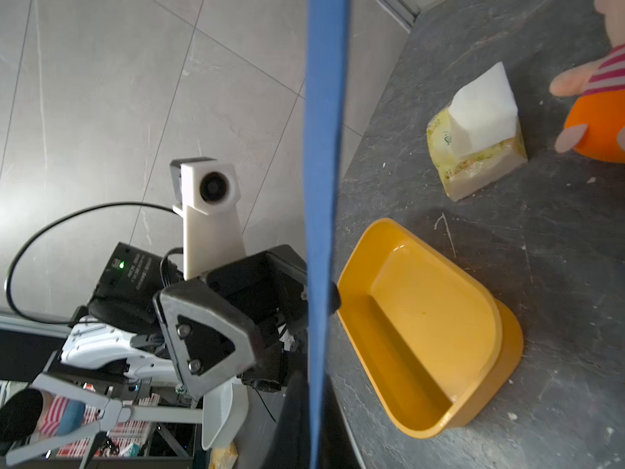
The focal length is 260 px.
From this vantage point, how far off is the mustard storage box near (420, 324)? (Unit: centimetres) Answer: 35.8 centimetres
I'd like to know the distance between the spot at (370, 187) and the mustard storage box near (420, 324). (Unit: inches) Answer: 11.9 inches
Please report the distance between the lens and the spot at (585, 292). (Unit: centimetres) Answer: 22.6 centimetres
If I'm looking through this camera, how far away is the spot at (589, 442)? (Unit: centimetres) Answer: 19.9 centimetres
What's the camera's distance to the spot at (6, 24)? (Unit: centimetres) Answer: 48.2 centimetres
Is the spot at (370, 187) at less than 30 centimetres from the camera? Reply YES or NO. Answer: NO
